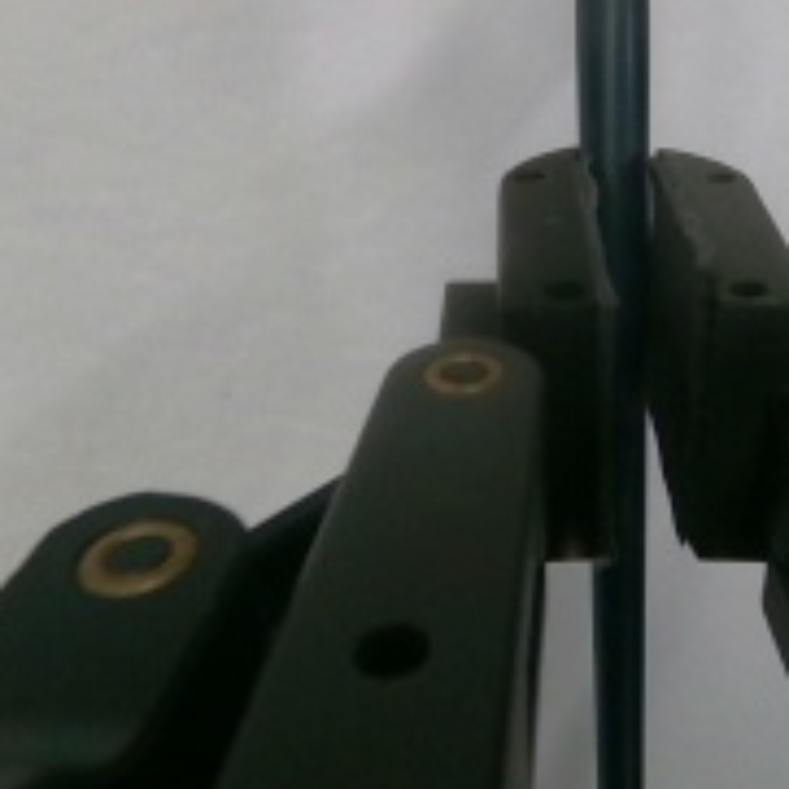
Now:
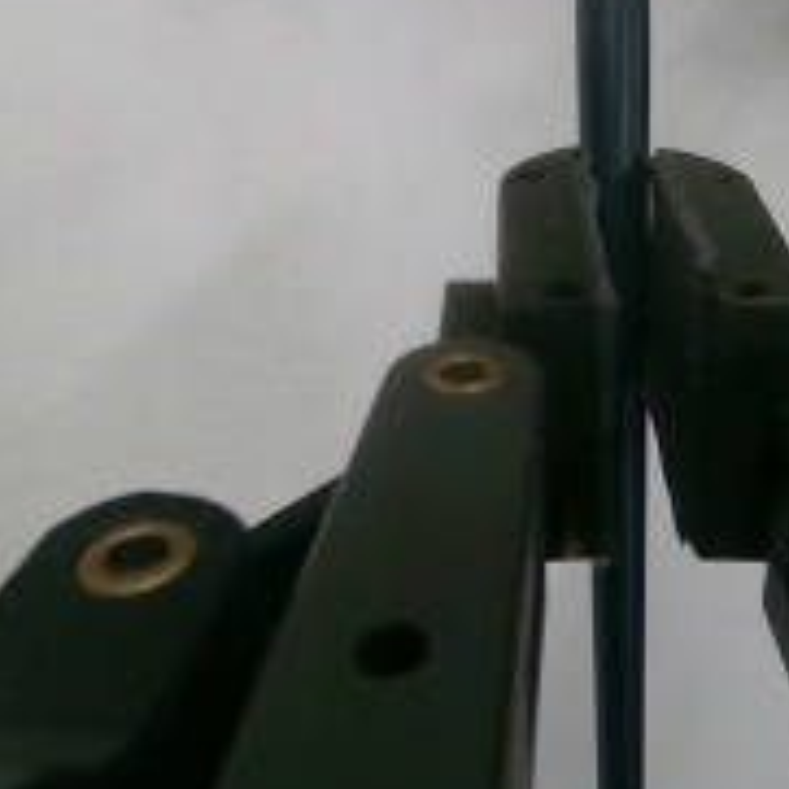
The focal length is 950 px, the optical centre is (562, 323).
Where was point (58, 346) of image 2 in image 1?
[309, 9]
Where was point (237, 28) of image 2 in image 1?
out of view
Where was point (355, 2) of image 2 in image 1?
out of view
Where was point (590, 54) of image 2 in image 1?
on the gripper
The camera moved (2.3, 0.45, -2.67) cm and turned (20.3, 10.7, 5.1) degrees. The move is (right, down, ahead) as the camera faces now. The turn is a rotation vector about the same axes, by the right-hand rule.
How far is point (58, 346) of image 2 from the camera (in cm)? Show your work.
Match in image 1: (309, 9)
Lens distortion: small
With the camera's turn undone = (309, 9) rotated by (-20.3, -10.7, -5.1) degrees = (110, 379)
Disparity in x = 110 - 58 = 52 px
Pixels from centre = 110 - 562 = -452 px
Depth = (focal length × move right - pixels from centre × move ahead) / disparity = (950 × 2.3 - (-452) × (-2.67)) / 52 = (2185 - 1206.84) / 52 = 978.16 / 52 = 18.8 cm
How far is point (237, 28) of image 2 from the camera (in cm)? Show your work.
Match in image 1: out of view, so can't triangulate
Depth by eye ≈ 23.6 cm
